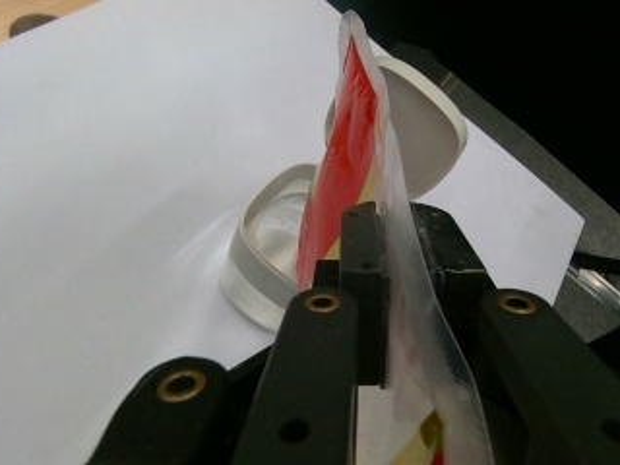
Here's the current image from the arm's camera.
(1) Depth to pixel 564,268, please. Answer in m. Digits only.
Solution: 0.414
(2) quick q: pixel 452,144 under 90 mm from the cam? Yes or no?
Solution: No.
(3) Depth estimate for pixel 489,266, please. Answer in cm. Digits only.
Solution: 38.8
